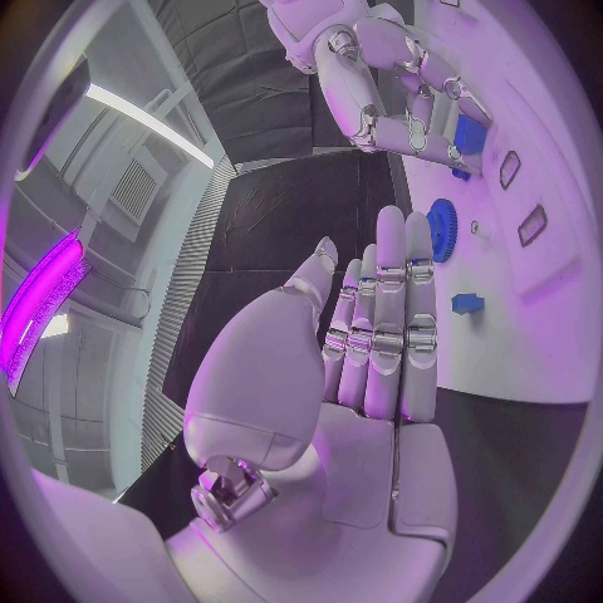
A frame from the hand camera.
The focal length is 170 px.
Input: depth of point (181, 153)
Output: 1.7 meters from the camera.
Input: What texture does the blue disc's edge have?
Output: Toothed
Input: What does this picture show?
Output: A wide fisheye view shows a pale robotic hand with metal joints in front of a white table holding a few blue parts, with another robotic hand nearby.
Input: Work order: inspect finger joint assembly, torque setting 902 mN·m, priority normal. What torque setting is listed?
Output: 902 mN·m
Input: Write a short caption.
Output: A robot's open hand beside a white work table under purple-tinted light.
